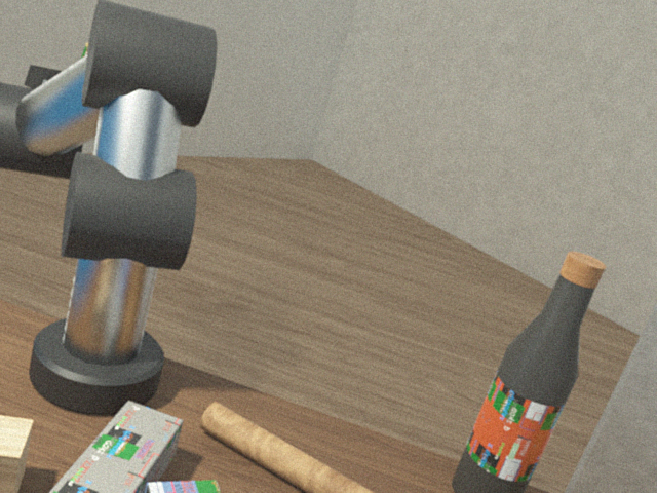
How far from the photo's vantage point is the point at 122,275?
0.575 m

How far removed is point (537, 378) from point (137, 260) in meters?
0.327

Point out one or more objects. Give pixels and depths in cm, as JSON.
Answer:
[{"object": "bottle", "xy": [530, 387], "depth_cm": 57.9}]

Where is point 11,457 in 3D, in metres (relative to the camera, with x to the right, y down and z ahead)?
(-0.201, 0.134, 0.466)

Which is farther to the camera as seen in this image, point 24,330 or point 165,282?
point 165,282

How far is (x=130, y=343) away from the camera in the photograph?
61.0 centimetres

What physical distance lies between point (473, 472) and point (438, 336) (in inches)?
89.30

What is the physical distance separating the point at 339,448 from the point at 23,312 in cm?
33.1

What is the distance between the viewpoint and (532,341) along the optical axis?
58.2cm

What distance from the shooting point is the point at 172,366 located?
696 mm

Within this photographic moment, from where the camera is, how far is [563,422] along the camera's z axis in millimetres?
2494

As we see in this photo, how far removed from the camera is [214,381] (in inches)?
27.22

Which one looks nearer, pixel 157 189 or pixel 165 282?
pixel 157 189

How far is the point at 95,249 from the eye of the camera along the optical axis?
0.553m

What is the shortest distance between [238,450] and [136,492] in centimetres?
12.4

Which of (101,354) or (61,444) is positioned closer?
(61,444)

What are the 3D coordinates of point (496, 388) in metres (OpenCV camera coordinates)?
(0.138, 0.117, 0.604)

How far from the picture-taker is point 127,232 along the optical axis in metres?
0.551
